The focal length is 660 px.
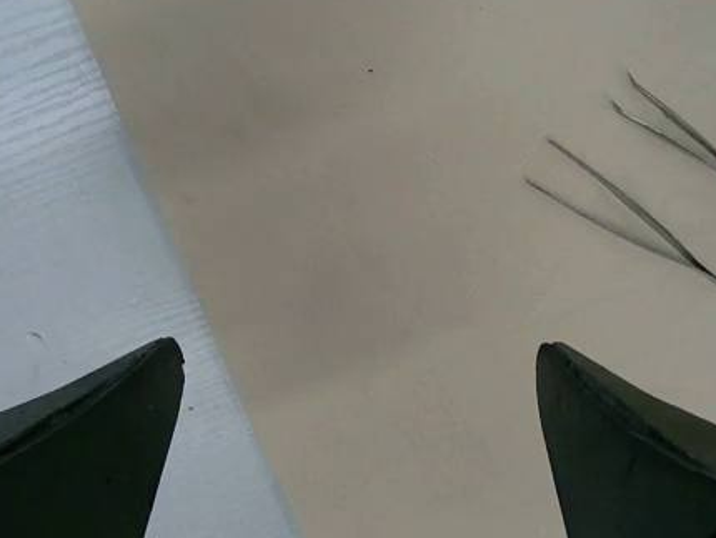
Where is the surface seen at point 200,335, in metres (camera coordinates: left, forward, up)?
(0.066, 0.278, -0.028)

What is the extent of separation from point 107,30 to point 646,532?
234mm

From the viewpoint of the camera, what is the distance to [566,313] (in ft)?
1.043

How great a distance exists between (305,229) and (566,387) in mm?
168

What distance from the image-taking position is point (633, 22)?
28.5cm

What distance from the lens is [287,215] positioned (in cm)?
27.3

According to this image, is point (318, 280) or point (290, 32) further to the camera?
point (318, 280)

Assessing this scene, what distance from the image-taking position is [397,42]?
0.264 meters

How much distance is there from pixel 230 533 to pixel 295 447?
5.3 centimetres

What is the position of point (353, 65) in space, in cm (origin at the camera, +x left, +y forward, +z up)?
(0.1, 26.2, 8.1)

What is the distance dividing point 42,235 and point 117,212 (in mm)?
29

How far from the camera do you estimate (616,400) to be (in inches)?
4.06

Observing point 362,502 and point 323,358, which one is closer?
point 323,358

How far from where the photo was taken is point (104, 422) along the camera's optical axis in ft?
0.361

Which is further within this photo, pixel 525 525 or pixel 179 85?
pixel 525 525

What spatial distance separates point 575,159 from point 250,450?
0.651 ft

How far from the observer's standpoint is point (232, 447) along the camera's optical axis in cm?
29.6

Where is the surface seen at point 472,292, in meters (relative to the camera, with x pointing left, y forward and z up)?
(-0.053, 0.302, -0.011)

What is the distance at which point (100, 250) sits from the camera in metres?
0.260

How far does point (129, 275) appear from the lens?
265 mm

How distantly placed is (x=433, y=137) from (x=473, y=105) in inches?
0.86

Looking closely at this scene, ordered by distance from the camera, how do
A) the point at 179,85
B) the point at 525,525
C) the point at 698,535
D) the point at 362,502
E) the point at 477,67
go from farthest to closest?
1. the point at 525,525
2. the point at 362,502
3. the point at 477,67
4. the point at 179,85
5. the point at 698,535

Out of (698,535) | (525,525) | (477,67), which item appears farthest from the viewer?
(525,525)
